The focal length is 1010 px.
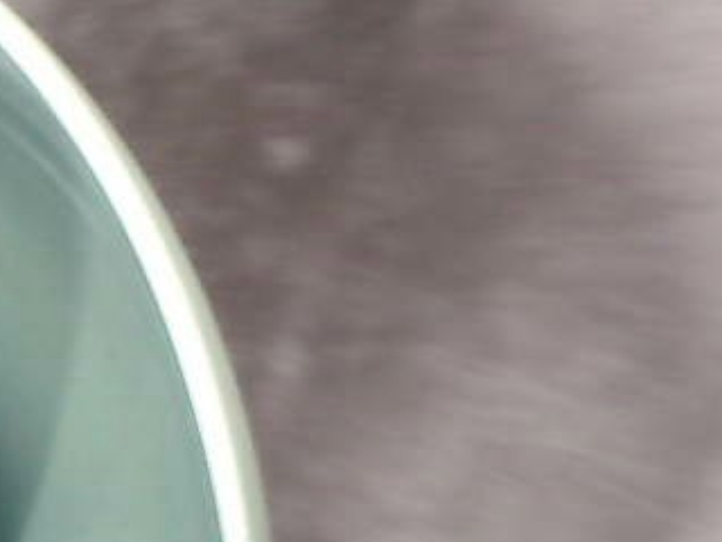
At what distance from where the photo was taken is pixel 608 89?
7.40 inches

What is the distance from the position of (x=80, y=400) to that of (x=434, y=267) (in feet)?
0.266

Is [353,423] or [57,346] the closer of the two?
[57,346]

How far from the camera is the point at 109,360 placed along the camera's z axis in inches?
5.16

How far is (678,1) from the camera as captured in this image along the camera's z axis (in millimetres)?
186

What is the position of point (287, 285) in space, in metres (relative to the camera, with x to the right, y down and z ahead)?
(-0.015, 0.003, 0.203)

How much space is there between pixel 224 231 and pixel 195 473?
0.307 ft

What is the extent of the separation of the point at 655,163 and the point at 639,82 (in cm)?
1.5

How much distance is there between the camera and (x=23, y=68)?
0.121 metres

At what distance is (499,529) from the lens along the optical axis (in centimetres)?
18.3

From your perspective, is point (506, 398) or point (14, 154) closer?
point (14, 154)

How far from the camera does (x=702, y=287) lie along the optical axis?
6.97 inches

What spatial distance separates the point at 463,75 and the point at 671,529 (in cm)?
8.9

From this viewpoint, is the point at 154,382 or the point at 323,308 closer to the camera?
the point at 154,382

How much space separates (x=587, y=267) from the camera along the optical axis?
0.184 meters

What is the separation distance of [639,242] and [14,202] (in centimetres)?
10.5

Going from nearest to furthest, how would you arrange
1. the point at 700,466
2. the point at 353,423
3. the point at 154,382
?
the point at 154,382, the point at 700,466, the point at 353,423

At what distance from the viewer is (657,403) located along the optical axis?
0.177 metres

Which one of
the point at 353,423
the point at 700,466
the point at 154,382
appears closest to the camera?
the point at 154,382

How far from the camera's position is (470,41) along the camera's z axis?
0.651ft

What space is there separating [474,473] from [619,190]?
5.6cm

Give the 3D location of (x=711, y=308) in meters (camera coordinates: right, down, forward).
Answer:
(0.058, 0.007, 0.176)

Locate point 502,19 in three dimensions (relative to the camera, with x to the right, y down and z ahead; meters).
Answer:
(0.026, -0.046, 0.197)
